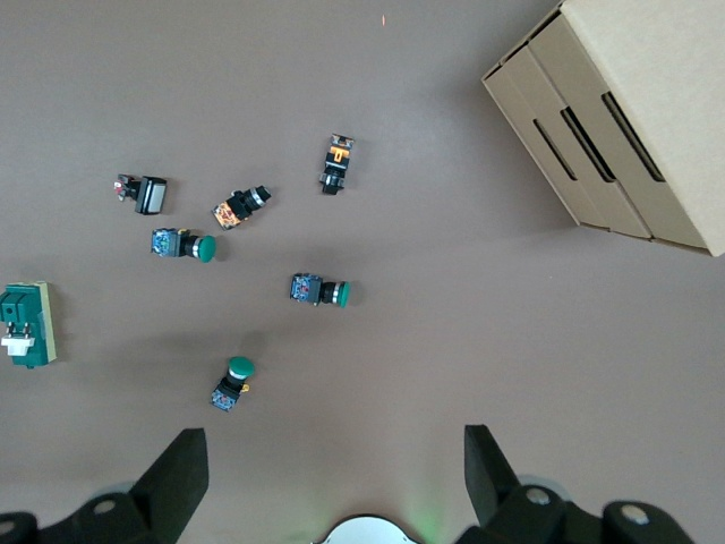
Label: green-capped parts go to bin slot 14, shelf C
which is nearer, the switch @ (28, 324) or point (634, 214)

point (634, 214)

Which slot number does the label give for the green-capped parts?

Slot 14

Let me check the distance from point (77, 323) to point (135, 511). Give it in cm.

66.7cm

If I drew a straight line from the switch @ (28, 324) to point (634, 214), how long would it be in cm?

77.9cm

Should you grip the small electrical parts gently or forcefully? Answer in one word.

Gently

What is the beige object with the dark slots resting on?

The grey surface

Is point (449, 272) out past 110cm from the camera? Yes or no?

no

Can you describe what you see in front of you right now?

I'm looking down at a plain grey surface with several small electrical parts scattered on its left and middle, some with green round caps and blue ends. A beige box-like object with dark slots sits at the upper right, and a teal component is at the left edge. The dark fingers of my gripper show along the bottom.

